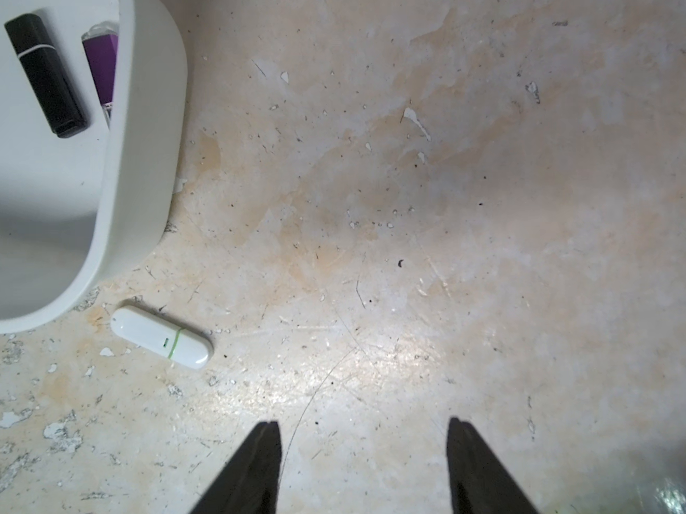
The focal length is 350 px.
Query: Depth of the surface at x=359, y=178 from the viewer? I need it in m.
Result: 0.191 metres
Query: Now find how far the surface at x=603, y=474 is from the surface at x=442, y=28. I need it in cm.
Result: 25.8 centimetres
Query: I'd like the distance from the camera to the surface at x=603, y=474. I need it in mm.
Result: 212 millimetres
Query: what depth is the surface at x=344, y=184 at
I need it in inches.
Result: 7.6 inches
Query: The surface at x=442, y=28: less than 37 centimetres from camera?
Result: Yes
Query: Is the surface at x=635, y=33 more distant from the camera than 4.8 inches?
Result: Yes
